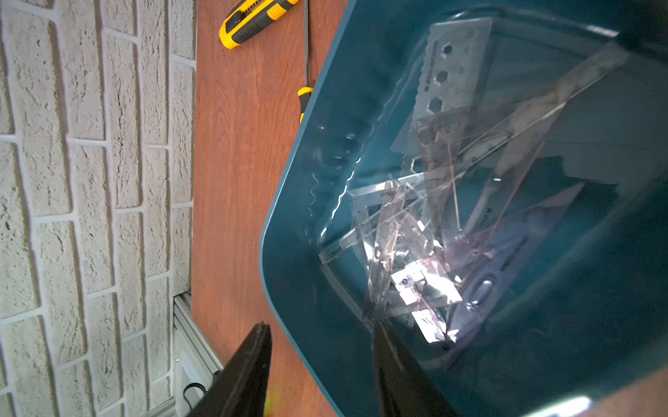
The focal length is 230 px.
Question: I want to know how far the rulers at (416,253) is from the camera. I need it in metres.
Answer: 0.169 metres.

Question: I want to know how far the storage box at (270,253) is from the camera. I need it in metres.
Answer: 0.195 metres.

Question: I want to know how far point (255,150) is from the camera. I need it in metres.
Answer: 0.292 metres.

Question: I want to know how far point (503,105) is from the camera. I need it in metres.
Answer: 0.129 metres.

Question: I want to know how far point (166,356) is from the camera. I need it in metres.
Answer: 0.573 metres.

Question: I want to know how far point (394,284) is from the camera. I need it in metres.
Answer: 0.181 metres.

